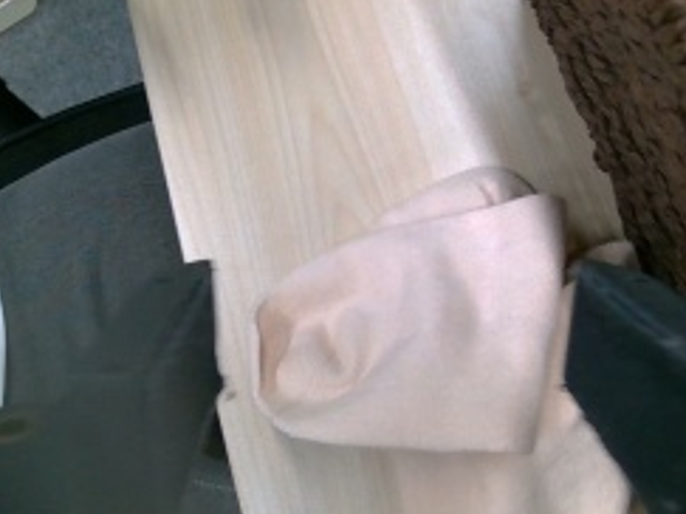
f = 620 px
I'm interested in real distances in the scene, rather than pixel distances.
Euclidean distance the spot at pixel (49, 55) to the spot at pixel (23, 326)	39.7 inches
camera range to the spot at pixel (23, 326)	13.8 inches
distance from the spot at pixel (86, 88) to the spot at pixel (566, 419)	45.3 inches
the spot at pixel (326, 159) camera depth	9.7 inches
